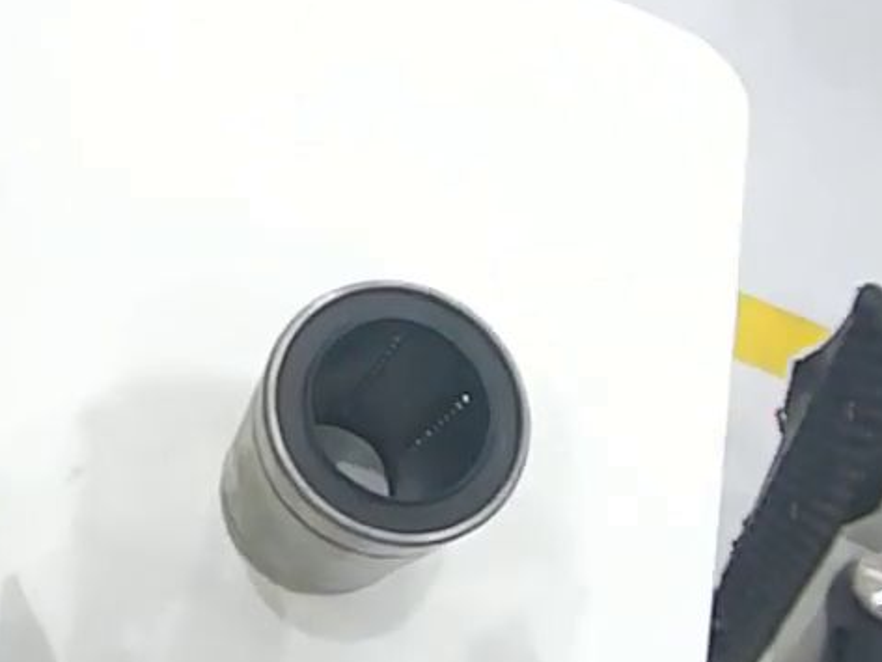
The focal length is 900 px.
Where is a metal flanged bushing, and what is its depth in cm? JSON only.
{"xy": [349, 508], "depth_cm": 15.9}
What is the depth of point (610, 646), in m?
0.23
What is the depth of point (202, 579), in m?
0.21
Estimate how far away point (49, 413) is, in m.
0.22
